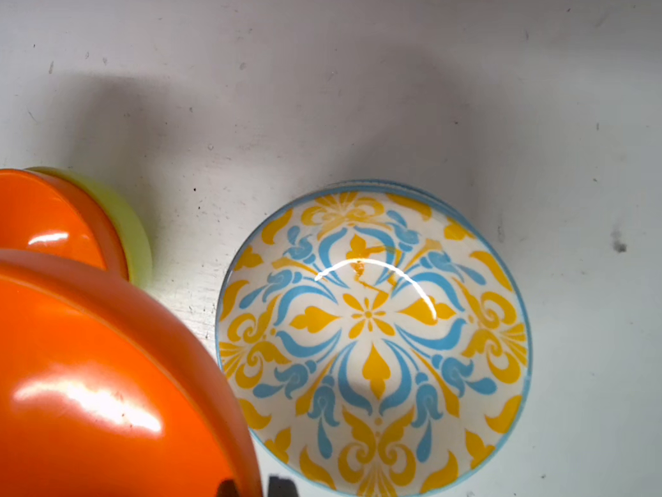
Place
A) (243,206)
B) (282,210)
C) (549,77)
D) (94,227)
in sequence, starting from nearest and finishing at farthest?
1. (282,210)
2. (94,227)
3. (549,77)
4. (243,206)

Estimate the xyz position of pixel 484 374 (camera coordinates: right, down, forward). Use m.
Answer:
(0.058, 0.047, 0.184)

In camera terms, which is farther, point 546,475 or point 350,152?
point 546,475

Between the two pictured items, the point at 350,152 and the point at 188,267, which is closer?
the point at 350,152

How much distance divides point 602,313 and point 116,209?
0.866 ft

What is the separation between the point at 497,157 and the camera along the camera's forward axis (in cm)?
24.3

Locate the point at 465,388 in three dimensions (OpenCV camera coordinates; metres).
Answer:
(0.054, 0.055, 0.193)

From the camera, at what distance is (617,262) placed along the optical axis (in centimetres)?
24.7

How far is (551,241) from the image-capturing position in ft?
0.813

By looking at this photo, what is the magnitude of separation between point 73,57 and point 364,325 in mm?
242

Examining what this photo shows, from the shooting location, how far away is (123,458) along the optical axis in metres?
0.112

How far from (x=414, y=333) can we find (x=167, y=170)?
17.4 cm

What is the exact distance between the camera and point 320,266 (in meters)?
0.212

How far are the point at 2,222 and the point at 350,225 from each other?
0.637ft

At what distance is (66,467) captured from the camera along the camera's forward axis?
10.7 cm

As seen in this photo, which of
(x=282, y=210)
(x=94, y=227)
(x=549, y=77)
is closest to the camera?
(x=282, y=210)

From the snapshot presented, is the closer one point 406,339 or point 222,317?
point 222,317

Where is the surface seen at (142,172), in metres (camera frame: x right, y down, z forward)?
(-0.125, -0.047, 0.267)

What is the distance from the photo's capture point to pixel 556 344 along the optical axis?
0.258 meters

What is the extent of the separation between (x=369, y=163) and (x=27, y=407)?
0.198 m

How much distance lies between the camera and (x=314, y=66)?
243mm

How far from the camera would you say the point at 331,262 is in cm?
21.2

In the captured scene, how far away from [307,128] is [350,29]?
5.2cm
